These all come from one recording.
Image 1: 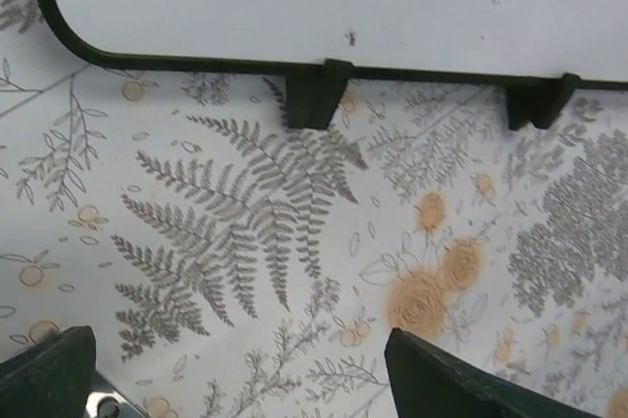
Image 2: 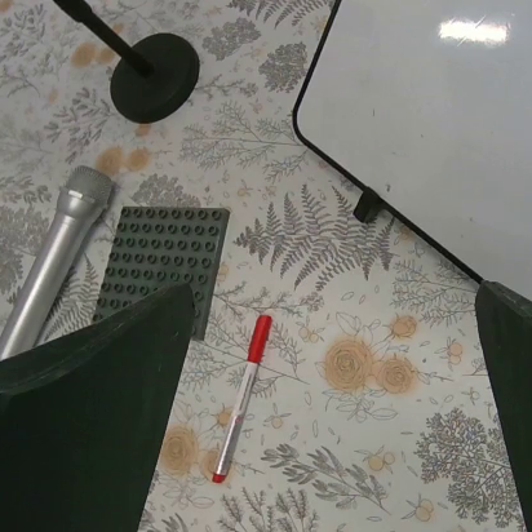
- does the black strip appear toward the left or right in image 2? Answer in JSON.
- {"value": "right"}
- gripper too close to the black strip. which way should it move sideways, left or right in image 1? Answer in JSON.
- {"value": "right"}
